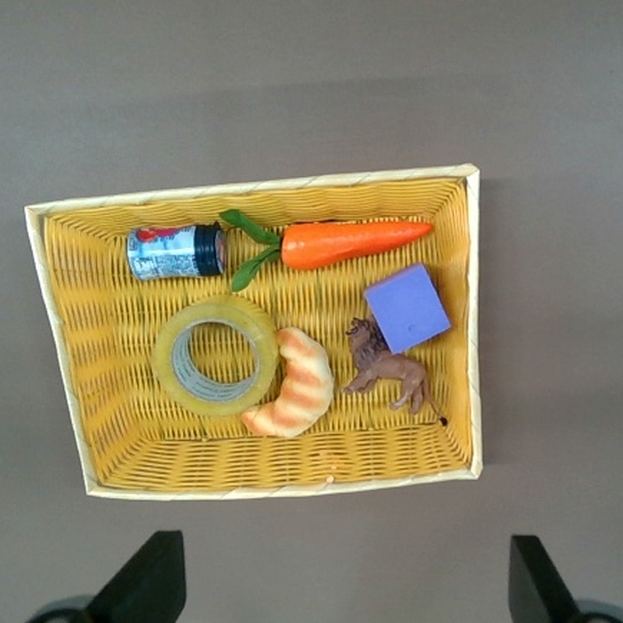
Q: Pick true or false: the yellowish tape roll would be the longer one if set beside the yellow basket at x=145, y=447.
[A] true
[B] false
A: [B]
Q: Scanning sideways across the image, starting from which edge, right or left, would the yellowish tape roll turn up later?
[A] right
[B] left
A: [A]
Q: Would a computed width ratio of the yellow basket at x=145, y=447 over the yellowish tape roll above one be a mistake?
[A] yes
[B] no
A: [B]
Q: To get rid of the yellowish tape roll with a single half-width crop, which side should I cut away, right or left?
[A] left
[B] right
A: [A]
